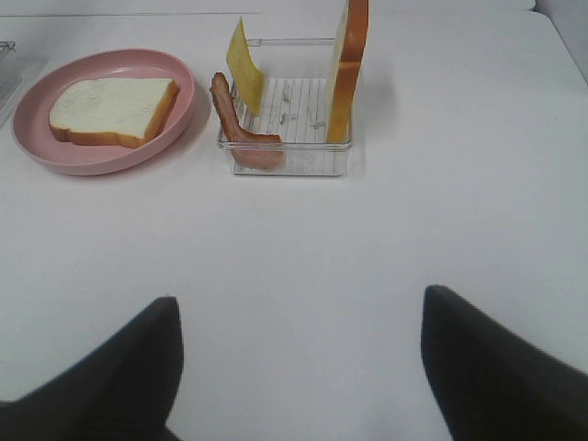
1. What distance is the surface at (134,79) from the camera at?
about 55.8 centimeters
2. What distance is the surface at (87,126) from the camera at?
about 50.5 centimeters
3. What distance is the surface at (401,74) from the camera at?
about 57.9 centimeters
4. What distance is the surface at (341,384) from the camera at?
about 33.9 centimeters
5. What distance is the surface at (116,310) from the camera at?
about 38.9 centimeters
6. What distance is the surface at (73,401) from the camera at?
about 7.3 centimeters
